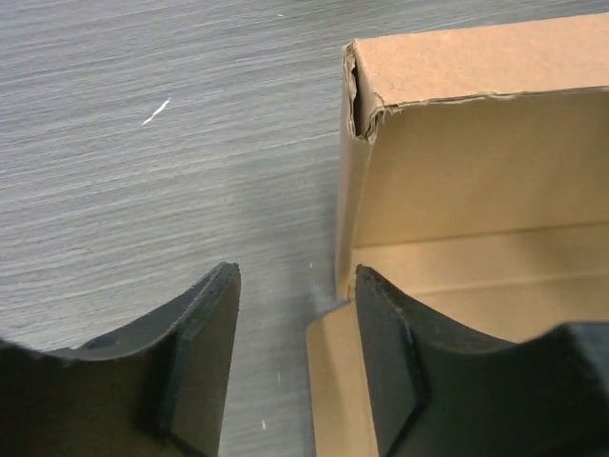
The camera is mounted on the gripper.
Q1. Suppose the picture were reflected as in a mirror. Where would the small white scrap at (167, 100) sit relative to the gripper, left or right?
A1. right

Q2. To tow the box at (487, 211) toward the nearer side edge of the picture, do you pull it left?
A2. no

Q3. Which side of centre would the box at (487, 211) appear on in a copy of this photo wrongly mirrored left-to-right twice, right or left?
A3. right

